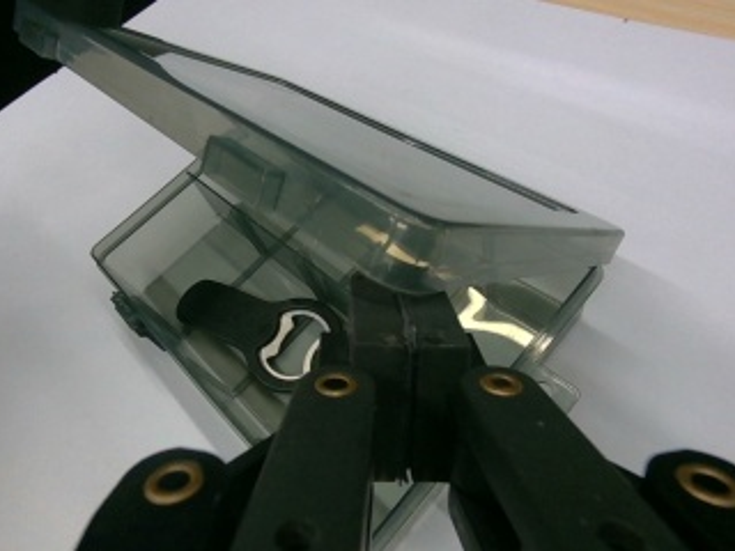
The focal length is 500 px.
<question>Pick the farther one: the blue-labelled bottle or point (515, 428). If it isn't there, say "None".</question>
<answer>None</answer>
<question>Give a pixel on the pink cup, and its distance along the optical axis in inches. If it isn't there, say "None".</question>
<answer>None</answer>
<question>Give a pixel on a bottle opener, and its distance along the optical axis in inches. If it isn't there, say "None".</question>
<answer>(258, 334), 9.0 in</answer>
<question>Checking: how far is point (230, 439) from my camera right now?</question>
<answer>8.5 in</answer>
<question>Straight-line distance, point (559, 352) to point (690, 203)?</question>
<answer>3.7 in</answer>
